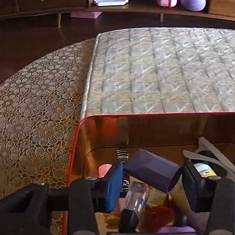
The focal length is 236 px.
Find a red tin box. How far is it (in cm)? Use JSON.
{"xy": [167, 117], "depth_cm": 23.1}
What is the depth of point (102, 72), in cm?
37.8
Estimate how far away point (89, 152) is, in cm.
24.7
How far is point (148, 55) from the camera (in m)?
0.42
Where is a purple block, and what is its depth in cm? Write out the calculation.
Location: (153, 173)
Edges: (146, 183), (159, 156)
Span in the image = √((159 - 146)² + (183 - 156)²) = 30 px
Real span ≈ 2.0 cm
Distance = focal length · real span / span in the image = 236 · 2.0 / 30 = 15.7 cm
